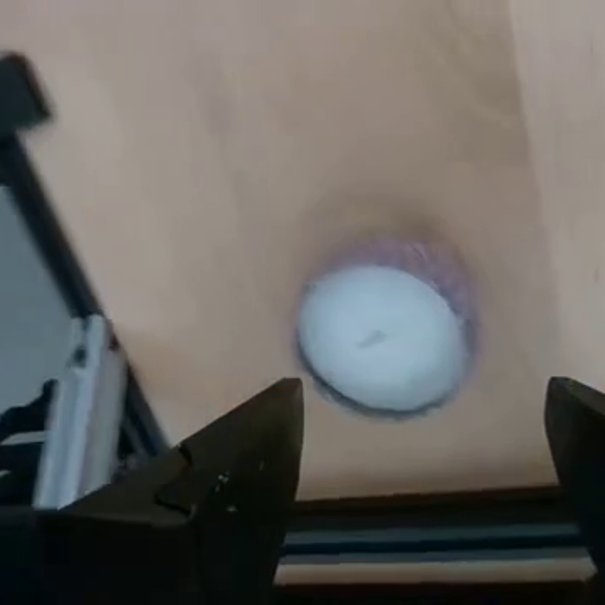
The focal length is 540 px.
**How far must you still advance to be level with the small white candle cup located at x=384, y=328? [centimeters] Number only.**
6.9

**What's the lateral misalignment of the small white candle cup located at x=384, y=328 relative to the jaws? [centimeters] Number only. Positive means right.**
-0.6

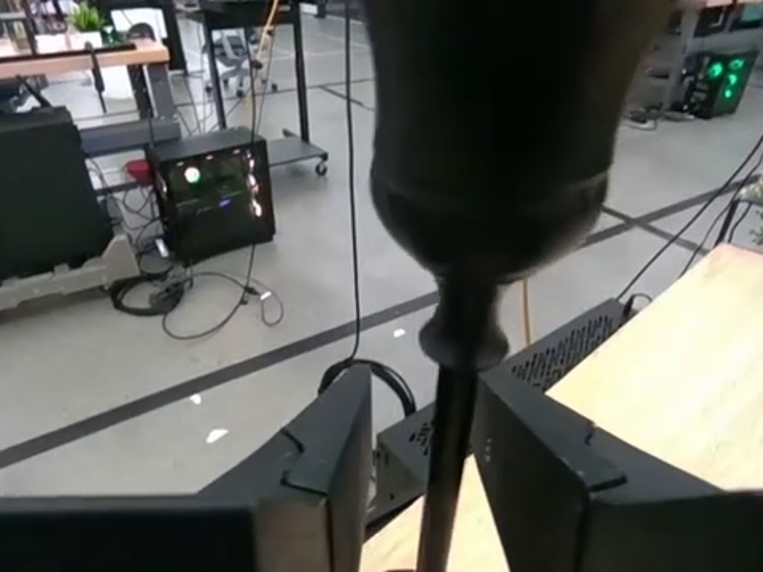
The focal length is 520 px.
**What's the lateral misalignment of the candle stick holder located at x=491, y=175 relative to the jaws? [centimeters] Number only. Use signs: + is right.**
0.3

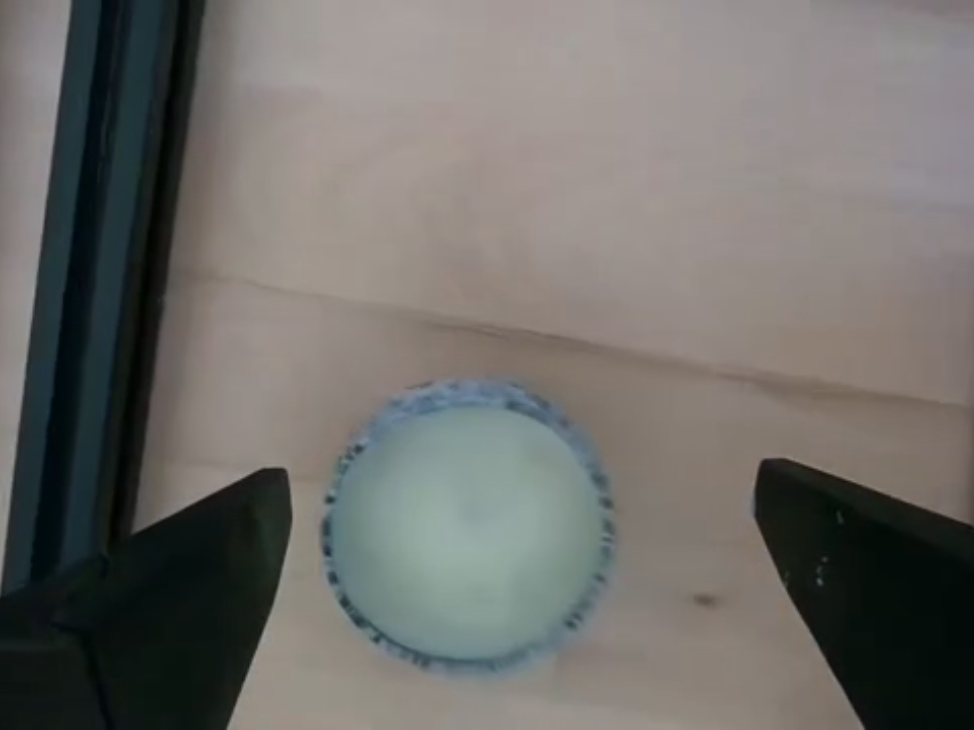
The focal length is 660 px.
**What's the lateral misalignment of the small round white candle relative to the jaws? [centimeters] Number only. Count right as positive.**
-0.9

